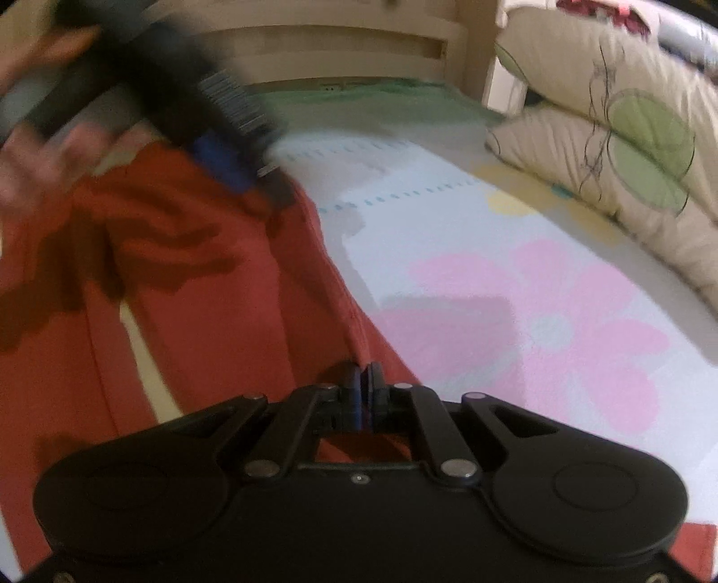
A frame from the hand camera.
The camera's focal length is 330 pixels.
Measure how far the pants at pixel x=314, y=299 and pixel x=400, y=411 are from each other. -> About 10 cm
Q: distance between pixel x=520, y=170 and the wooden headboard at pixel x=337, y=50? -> About 56 cm
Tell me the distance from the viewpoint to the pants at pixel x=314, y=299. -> About 19 cm
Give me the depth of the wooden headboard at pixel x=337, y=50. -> About 68 cm
